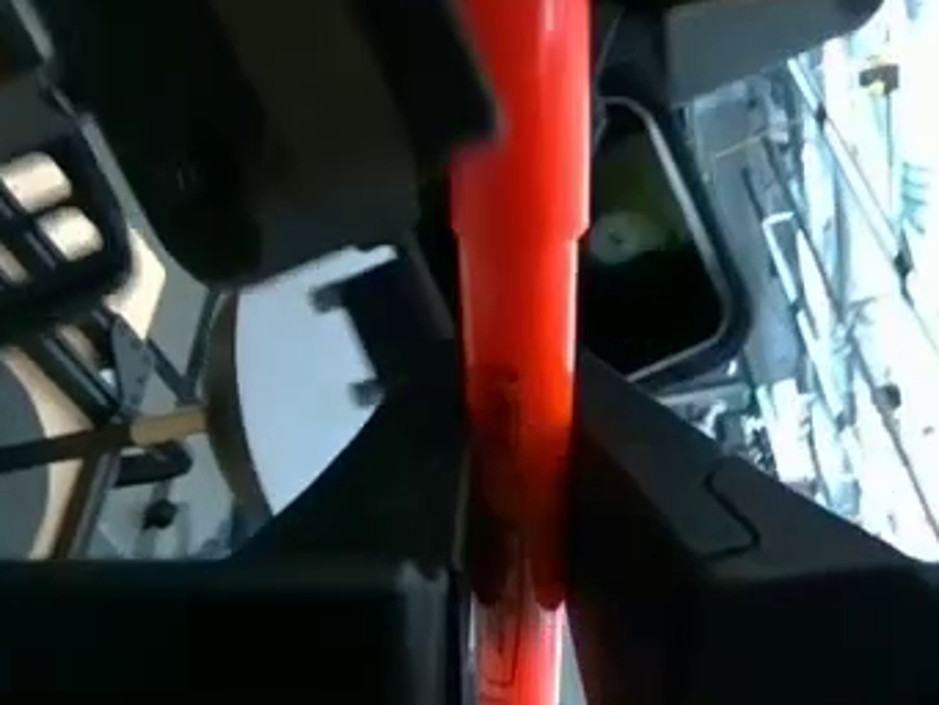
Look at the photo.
on the wrist cam picture how far up or down is the orange pen @ (516, 191) from where the fingers aim
In centimetres, please. Just the number. Count up as positive.
Answer: 3.2
